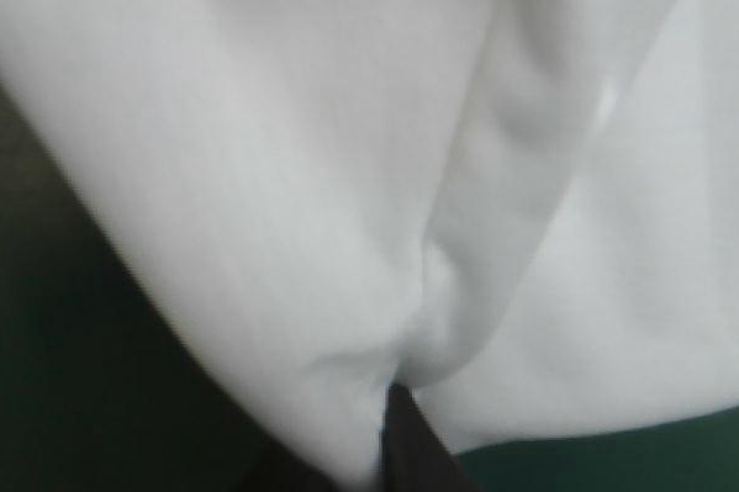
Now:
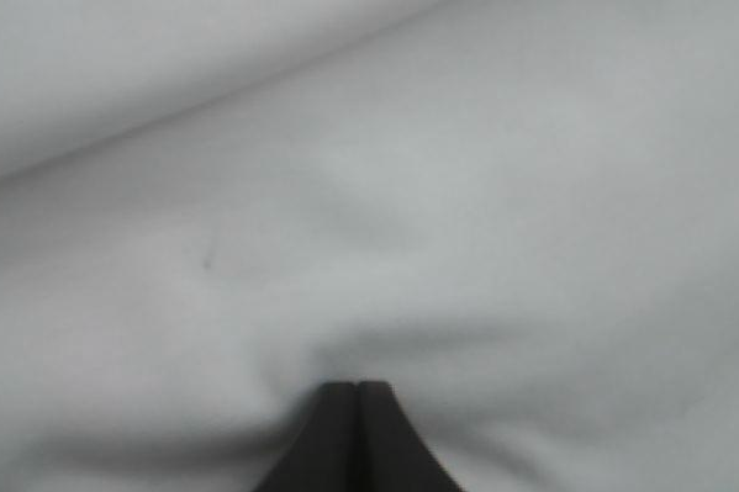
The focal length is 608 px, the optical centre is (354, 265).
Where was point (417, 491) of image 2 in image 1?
on the gripper
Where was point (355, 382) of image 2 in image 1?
moved
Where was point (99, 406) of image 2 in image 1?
out of view
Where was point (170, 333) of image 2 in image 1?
out of view
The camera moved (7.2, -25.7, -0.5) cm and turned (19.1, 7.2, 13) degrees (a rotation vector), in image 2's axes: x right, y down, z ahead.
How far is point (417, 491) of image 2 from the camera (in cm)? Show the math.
Match in image 1: it moves with the camera, so can't triangulate
Estimated depth: about 7.9 cm
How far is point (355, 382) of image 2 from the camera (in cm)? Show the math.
Match in image 1: it moved, so can't triangulate
Estimated depth: about 11.7 cm
